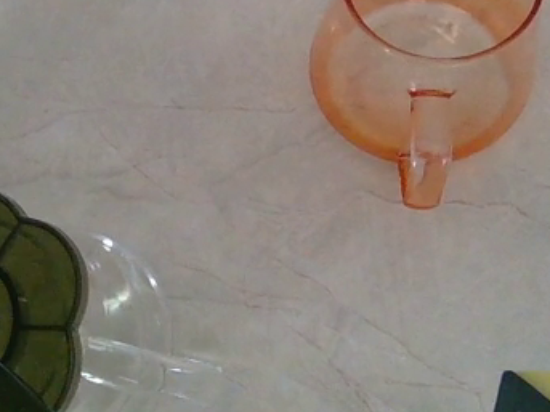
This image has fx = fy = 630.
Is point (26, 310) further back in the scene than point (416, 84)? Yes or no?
No.
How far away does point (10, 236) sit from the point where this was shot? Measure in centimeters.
The depth is 21.3 centimeters.
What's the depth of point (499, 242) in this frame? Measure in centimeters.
About 29.7 centimeters.
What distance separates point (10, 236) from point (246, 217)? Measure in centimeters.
About 12.5 centimeters.
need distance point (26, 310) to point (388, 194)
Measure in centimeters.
approx 17.6 centimeters
